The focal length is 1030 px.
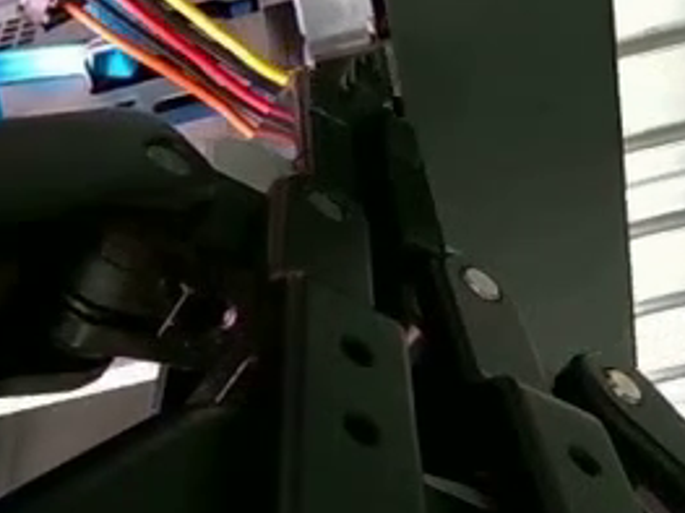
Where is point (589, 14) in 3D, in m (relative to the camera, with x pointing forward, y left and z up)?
(0.163, -0.038, 0.038)

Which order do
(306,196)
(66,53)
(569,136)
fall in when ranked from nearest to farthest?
(306,196) < (569,136) < (66,53)

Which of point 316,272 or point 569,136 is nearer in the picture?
point 316,272

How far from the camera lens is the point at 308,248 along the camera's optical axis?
11.2 centimetres

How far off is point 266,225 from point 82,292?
0.023 metres

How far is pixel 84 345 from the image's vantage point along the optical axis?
0.113 meters

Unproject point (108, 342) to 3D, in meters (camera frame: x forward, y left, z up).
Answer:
(0.114, 0.026, -0.010)

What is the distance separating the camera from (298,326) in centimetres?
9.5

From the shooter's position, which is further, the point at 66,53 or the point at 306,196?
the point at 66,53

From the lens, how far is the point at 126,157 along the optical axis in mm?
113

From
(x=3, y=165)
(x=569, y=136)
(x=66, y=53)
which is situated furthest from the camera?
(x=66, y=53)

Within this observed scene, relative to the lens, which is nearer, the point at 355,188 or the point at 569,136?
the point at 355,188

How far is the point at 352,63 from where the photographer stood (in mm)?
166

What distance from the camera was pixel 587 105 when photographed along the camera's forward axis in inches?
6.80

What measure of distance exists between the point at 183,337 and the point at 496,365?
0.035 m

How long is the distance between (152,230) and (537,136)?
8.5cm

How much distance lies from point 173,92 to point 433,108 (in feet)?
0.304

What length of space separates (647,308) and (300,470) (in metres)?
0.381

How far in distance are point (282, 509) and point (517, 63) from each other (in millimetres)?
109

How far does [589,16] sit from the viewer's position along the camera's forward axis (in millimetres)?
163

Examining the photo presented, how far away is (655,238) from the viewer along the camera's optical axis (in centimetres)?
41.6

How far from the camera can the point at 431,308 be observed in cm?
12.3

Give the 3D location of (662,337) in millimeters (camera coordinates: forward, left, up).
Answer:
(445, -134, -34)
